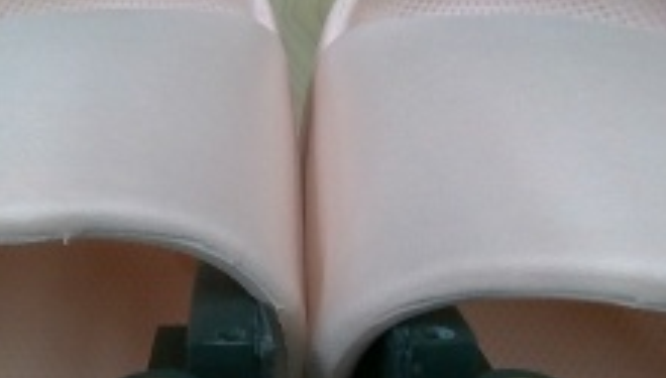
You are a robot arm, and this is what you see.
The scene depth at the spot at column 467, row 282 is 0.077 m.
Of the spot at column 328, row 107 and the spot at column 107, row 52, the more remote from the camera is the spot at column 328, row 107.
The spot at column 389, row 185 sits 0.090 m from the camera.
The z-distance from the camera to the spot at column 407, row 28 is 0.125 m.
Looking through the camera, the spot at column 325, row 164 is about 0.106 m away.
From the viewpoint of this photo, the spot at column 407, row 185 is 0.089 m away.
The vector from the spot at column 325, row 164 to the spot at column 328, row 107 has a length of 0.019 m.
